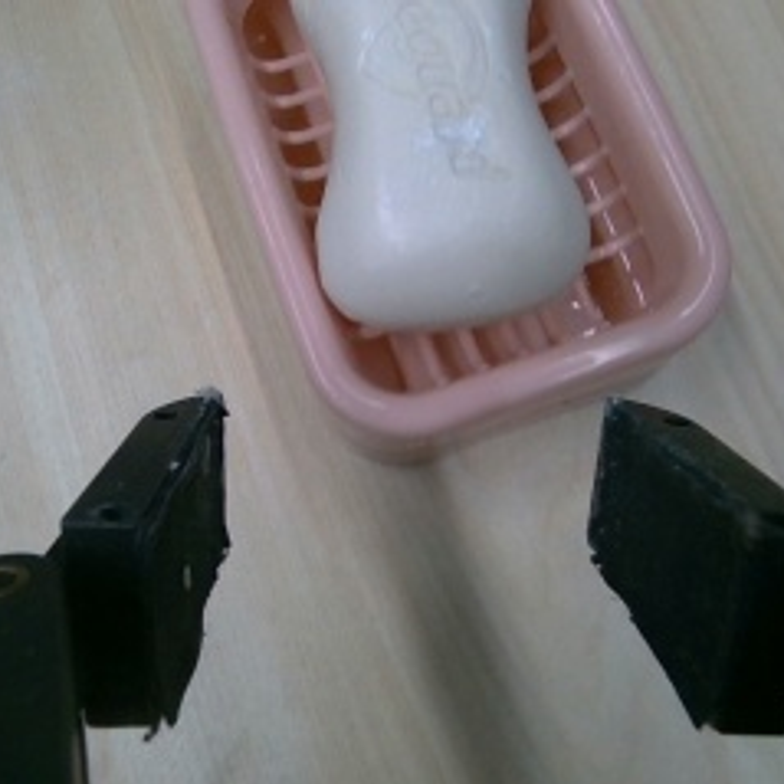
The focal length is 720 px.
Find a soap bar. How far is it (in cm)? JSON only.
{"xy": [454, 214], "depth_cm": 12.4}
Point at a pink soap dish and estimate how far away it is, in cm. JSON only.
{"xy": [421, 388], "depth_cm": 14.4}
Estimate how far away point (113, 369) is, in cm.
17.3
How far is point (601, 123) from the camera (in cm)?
15.3
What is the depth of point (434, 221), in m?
0.124
